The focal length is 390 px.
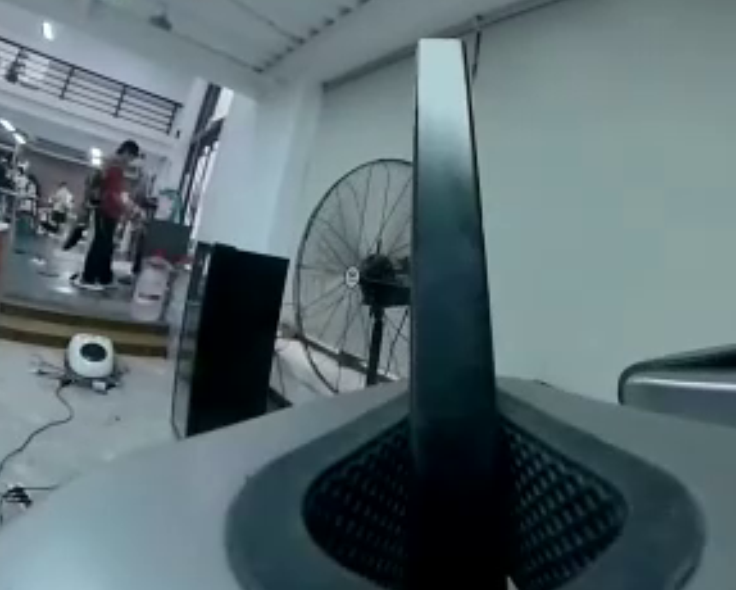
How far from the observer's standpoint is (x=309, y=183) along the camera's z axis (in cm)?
314.2

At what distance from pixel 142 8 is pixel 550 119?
3690 mm

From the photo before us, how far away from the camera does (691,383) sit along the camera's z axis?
140mm

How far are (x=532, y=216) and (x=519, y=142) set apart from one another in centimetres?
38.4

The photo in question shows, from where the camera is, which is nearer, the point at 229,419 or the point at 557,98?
the point at 557,98

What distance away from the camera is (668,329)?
3.743 feet

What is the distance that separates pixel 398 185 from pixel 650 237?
3.113 ft

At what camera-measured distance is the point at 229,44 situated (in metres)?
3.291

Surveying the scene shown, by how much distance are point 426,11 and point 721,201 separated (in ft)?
6.210

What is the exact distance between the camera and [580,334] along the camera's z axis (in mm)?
1406

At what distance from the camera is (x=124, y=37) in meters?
3.027

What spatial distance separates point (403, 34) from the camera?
2156 millimetres

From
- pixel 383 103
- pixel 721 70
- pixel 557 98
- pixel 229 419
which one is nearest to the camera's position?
pixel 721 70

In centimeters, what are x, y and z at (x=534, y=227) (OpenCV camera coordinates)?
(72.2, -27.7, 156.8)

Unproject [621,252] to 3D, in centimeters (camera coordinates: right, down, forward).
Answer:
(95.0, -11.9, 126.6)

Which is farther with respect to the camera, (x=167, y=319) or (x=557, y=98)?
(x=167, y=319)

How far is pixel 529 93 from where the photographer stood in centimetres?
157.2

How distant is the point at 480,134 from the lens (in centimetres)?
180.8

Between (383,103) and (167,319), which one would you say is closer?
(383,103)

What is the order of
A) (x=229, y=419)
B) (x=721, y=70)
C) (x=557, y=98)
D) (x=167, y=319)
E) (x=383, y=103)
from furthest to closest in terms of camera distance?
1. (x=167, y=319)
2. (x=383, y=103)
3. (x=229, y=419)
4. (x=557, y=98)
5. (x=721, y=70)

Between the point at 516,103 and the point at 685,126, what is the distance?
83.3 cm

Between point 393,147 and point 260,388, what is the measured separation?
159.9cm

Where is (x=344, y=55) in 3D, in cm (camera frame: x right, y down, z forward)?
(-24.3, -179.3, 259.7)
